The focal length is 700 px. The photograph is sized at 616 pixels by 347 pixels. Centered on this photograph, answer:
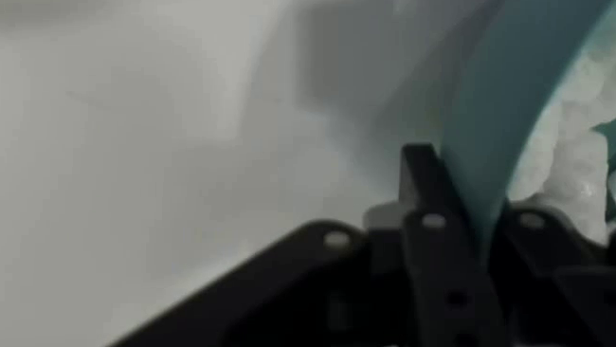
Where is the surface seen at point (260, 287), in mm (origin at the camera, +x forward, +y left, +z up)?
(109, 7, -17)

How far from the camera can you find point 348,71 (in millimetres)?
199

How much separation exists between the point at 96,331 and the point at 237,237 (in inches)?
2.02

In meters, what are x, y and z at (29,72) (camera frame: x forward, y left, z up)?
(0.182, 0.073, 0.027)

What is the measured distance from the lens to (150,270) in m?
0.211

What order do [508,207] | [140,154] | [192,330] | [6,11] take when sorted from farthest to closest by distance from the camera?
[140,154] > [6,11] > [508,207] > [192,330]

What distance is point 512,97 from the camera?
0.411 feet

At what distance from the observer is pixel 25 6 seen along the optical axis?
0.574ft

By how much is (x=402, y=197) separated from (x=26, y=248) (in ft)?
0.360

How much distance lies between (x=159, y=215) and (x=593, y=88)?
12.4 cm

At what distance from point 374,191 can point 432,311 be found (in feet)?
0.392

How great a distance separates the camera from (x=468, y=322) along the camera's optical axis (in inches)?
3.72

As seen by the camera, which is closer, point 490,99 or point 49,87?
point 490,99

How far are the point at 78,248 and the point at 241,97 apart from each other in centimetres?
6.5

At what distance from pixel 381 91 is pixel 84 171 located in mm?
87

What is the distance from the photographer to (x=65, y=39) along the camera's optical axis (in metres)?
0.180

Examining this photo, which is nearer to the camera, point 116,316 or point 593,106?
point 593,106

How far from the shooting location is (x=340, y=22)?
193mm

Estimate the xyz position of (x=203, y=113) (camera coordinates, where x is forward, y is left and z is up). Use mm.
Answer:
(195, 30, 17)

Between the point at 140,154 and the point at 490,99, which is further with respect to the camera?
the point at 140,154

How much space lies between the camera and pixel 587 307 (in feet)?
0.318

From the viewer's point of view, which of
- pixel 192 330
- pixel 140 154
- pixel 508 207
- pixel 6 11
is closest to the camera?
pixel 192 330

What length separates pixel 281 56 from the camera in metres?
0.193
